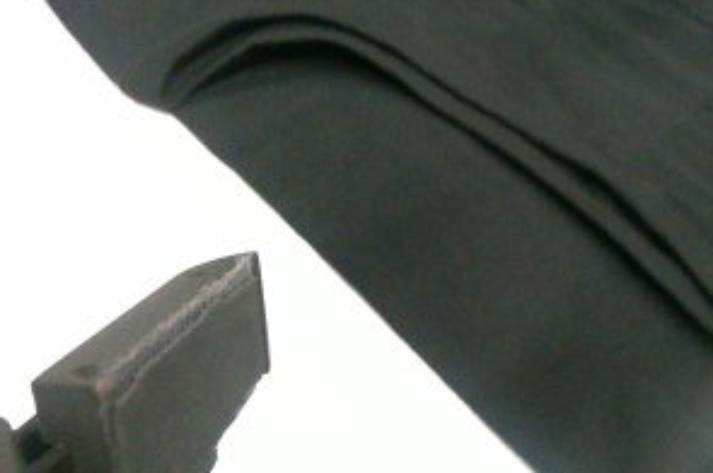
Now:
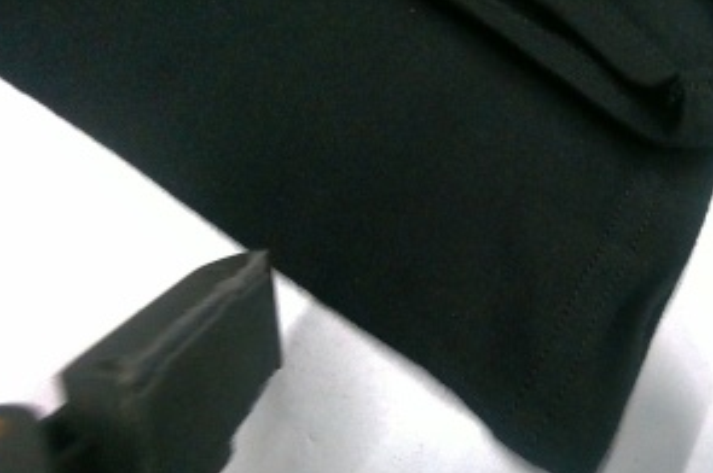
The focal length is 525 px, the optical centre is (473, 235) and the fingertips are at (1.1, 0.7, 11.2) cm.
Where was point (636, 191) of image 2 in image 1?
out of view
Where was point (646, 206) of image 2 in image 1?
out of view
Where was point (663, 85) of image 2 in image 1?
out of view
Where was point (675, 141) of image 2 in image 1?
out of view
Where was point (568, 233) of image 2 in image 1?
[665, 406]
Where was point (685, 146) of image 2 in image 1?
out of view
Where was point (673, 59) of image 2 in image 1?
out of view
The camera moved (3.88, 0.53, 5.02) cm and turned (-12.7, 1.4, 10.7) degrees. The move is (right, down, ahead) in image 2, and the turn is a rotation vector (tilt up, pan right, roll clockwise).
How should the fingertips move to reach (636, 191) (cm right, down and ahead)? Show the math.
Same point in image 1: out of view, so can't triangulate
Estimated depth ≈ 12.4 cm
Right of the camera = (x − centre x) × depth / focal length = (636 − 473) × 12.4 / 525 = 3.8 cm
Down from the camera = (y − centre y) × depth / focal length = (191 − 235) × 12.4 / 525 = -1.0 cm
From the fingertips = (right, down, depth) − fingertips = (3.8, -1.0, 12.4) − (1.1, 0.7, 11.2) = (2.7, -1.7, 1.2) cm
Is that point where the fingertips would close? no
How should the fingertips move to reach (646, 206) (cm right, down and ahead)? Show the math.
Same point in image 1: out of view, so can't triangulate
Estimated depth ≈ 12.3 cm
Right of the camera = (x − centre x) × depth / focal length = (646 − 473) × 12.3 / 525 = 4.1 cm
Down from the camera = (y − centre y) × depth / focal length = (206 − 235) × 12.3 / 525 = -0.7 cm
From the fingertips = (right, down, depth) − fingertips = (4.1, -0.7, 12.3) − (1.1, 0.7, 11.2) = (3.0, -1.4, 1.1) cm
Is that point where the fingertips would close? maybe
